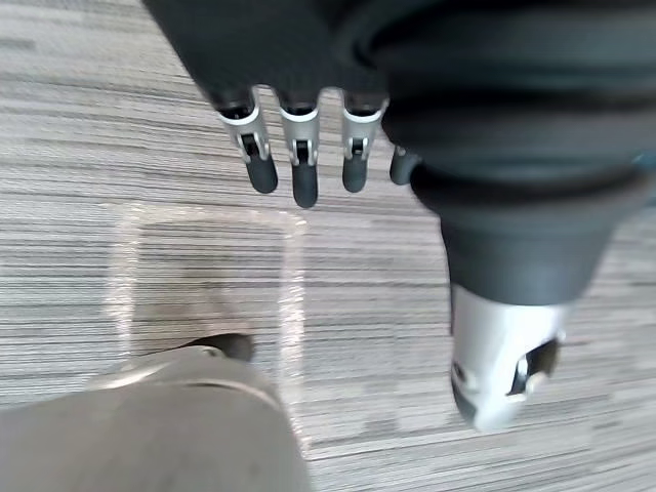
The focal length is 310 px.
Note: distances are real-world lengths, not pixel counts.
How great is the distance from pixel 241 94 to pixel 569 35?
0.092 m

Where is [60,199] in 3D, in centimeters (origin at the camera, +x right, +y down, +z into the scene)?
(-44.1, -8.7, 48.9)

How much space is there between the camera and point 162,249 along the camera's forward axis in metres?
0.517

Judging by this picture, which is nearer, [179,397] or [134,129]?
[179,397]

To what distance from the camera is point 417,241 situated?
2.158 feet

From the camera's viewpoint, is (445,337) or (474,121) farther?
(445,337)

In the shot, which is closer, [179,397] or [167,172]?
[179,397]

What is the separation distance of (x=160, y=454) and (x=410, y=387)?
53.1 cm

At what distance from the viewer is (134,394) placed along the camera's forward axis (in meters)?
0.185

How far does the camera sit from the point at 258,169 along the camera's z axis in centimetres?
16.0

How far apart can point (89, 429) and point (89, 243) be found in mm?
448

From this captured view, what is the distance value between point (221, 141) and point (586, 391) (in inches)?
38.32

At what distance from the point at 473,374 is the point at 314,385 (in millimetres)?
522

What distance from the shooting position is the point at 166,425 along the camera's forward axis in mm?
164

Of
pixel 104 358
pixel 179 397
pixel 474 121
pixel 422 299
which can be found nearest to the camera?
pixel 474 121

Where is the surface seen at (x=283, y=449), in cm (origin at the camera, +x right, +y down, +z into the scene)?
(-3.4, 12.2, 19.3)

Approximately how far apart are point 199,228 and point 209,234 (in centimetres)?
2.0

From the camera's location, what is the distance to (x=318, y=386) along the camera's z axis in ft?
1.801

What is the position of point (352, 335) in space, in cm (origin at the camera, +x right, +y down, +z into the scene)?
(2.7, 15.4, 58.2)

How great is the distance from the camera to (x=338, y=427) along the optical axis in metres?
0.548

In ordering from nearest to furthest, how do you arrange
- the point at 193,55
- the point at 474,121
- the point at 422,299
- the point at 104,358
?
1. the point at 474,121
2. the point at 193,55
3. the point at 104,358
4. the point at 422,299

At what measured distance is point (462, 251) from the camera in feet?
0.198

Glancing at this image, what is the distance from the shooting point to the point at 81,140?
0.510m
